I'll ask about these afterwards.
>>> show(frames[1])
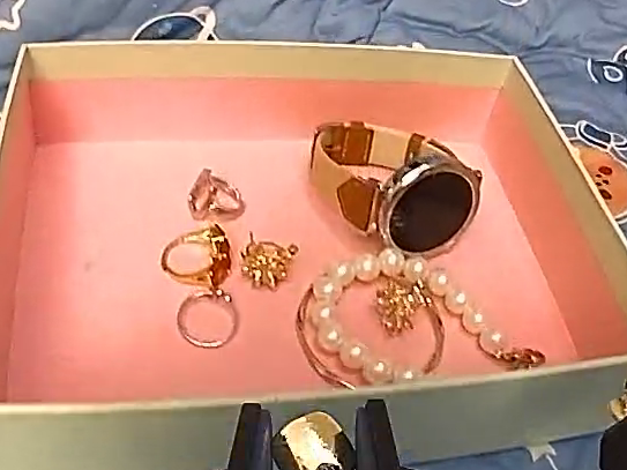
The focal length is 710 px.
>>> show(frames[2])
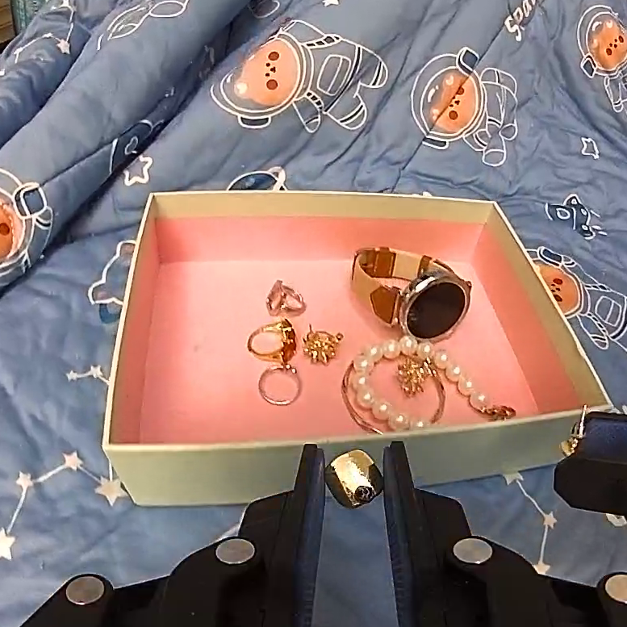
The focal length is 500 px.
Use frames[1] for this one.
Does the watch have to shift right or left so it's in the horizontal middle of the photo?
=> left
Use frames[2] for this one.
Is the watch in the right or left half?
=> right
